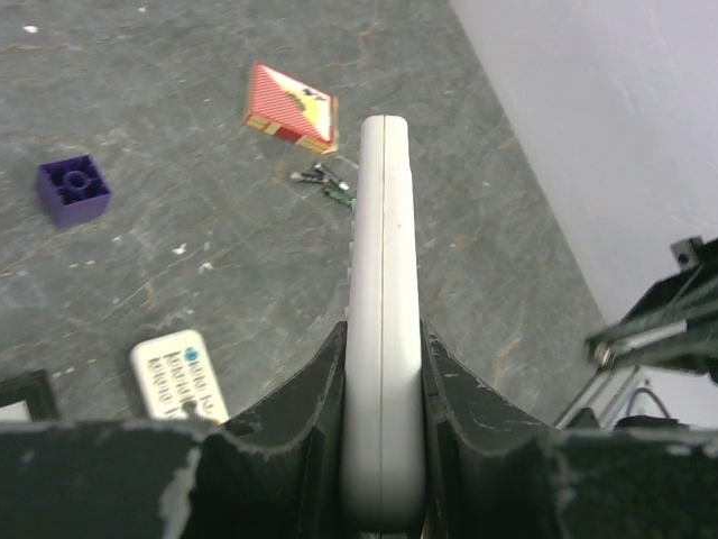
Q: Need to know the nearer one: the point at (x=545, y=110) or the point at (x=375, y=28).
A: the point at (x=375, y=28)
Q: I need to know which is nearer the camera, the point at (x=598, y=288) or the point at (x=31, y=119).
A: the point at (x=31, y=119)
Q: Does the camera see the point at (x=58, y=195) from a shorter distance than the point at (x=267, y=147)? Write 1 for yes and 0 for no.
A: 1
